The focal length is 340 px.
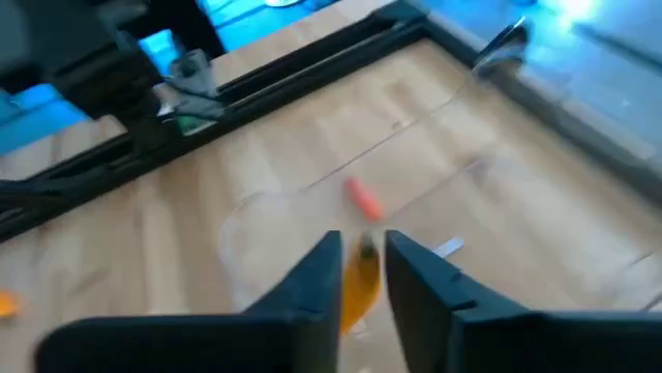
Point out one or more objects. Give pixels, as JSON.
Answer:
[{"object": "clear bin", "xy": [454, 197]}, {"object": "orange pepper", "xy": [358, 288]}]

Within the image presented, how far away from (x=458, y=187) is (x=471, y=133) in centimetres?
6.9

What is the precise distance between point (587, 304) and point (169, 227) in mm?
379

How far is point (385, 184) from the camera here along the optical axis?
0.331m

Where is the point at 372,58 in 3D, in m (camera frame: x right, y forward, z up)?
(0.046, 0.447, 0.171)

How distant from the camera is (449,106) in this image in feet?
1.222

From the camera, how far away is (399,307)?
8.9cm

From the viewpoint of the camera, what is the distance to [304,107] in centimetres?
42.7

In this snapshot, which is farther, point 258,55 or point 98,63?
point 258,55

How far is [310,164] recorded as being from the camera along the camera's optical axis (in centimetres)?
36.8

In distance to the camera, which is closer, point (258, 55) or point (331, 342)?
point (331, 342)

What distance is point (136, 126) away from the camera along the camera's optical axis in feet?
1.222

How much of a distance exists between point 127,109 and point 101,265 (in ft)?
0.545

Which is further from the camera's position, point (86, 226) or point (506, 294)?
point (86, 226)

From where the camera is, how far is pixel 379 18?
1.543 ft

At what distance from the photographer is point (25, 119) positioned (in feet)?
6.627

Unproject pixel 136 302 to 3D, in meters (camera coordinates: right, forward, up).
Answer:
(-0.189, 0.313, -0.107)

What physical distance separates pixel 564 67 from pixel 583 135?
101 mm
